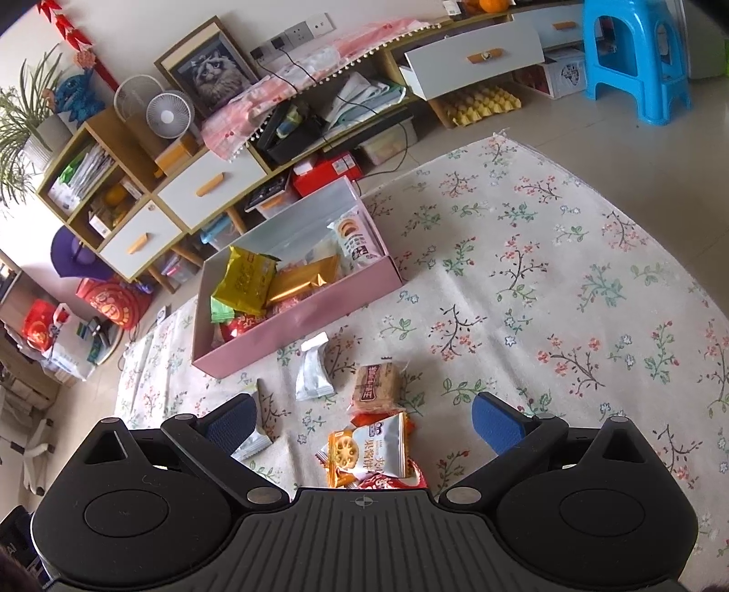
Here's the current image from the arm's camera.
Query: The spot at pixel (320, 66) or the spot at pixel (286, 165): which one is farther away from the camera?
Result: the spot at pixel (286, 165)
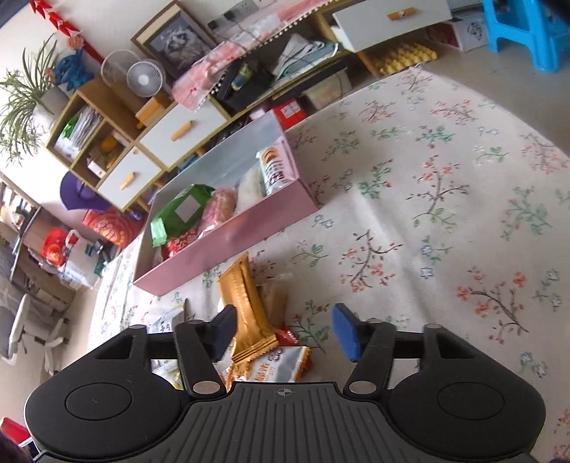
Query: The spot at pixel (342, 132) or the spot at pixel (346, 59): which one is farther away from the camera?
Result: the spot at pixel (346, 59)
